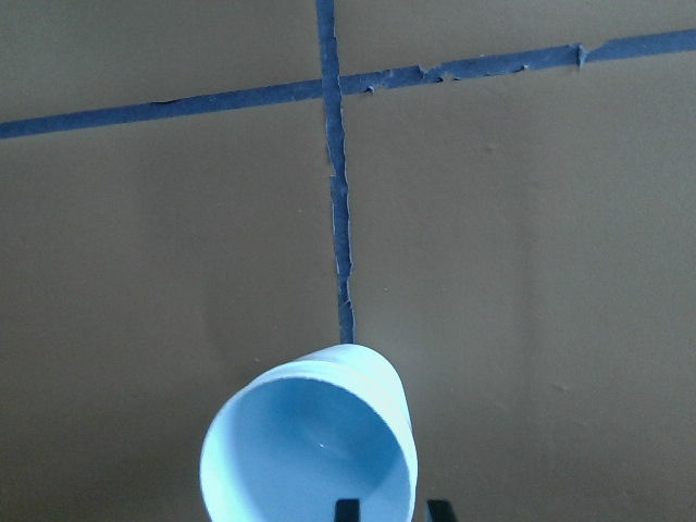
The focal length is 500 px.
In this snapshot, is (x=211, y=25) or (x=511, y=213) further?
(x=211, y=25)

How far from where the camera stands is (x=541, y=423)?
0.26m

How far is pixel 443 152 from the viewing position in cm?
26.2

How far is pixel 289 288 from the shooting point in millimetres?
281

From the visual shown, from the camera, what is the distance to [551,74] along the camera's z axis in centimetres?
25.1

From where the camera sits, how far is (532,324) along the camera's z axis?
0.26 meters

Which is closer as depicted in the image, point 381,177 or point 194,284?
point 381,177

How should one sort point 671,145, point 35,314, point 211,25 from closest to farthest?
point 671,145 → point 211,25 → point 35,314

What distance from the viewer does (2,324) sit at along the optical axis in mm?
316

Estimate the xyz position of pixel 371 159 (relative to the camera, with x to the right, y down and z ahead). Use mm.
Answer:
(12, -54, 269)

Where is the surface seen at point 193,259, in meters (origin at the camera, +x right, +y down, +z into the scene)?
(-0.090, 0.000, 0.290)

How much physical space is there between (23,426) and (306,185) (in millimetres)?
238

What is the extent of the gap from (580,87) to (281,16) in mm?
160

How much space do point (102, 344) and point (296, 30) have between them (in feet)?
0.70

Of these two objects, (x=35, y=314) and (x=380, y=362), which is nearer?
(x=380, y=362)

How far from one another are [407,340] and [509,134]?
0.12 meters

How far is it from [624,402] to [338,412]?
145 millimetres

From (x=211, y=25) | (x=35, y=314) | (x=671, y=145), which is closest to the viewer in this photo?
(x=671, y=145)

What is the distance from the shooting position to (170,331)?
0.969 feet

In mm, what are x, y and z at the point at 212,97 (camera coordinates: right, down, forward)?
(-77, -91, 283)

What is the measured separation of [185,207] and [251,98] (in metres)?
0.07

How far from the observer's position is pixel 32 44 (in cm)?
30.2

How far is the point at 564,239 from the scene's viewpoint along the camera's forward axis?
0.25 meters
